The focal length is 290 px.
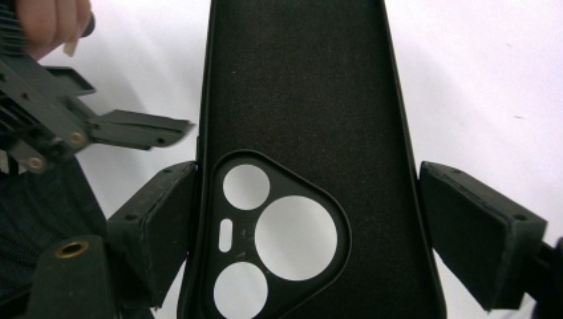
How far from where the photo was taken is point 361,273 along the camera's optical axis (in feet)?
0.263

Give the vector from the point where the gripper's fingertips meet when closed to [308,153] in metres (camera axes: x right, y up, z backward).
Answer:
(0.000, 0.008, 0.019)

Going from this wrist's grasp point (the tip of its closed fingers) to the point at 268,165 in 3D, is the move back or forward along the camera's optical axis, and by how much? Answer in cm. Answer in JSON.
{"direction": "back", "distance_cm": 2.0}

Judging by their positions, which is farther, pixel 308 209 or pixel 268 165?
pixel 308 209

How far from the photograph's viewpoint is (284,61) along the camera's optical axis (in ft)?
0.353

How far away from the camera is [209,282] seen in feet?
0.271

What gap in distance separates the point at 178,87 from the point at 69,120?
0.465ft

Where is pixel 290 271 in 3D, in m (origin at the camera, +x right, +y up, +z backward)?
(0.007, -0.084, -0.215)

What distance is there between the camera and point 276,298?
82 millimetres

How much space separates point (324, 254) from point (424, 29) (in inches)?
8.57

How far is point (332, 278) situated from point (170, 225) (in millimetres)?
46

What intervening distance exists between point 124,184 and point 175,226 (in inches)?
7.61

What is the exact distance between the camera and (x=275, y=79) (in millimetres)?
104

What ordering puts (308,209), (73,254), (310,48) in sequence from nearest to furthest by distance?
(73,254) → (310,48) → (308,209)

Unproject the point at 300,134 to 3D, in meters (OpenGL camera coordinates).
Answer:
(0.007, 0.008, -0.096)

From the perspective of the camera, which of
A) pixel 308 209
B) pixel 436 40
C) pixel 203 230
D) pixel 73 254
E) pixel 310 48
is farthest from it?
pixel 436 40

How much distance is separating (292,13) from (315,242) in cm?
16.0

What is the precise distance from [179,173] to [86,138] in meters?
0.078

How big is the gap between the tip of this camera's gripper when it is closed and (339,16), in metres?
0.067

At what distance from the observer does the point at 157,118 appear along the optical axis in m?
0.141

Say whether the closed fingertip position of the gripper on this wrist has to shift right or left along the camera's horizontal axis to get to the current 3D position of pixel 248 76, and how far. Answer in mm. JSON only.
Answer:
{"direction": "left", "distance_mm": 20}

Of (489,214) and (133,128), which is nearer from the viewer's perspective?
(489,214)

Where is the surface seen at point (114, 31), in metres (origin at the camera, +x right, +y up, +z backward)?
(-0.160, 0.124, -0.277)

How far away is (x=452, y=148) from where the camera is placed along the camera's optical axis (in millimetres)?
232

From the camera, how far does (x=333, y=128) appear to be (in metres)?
0.096

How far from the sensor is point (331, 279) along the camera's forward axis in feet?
0.266
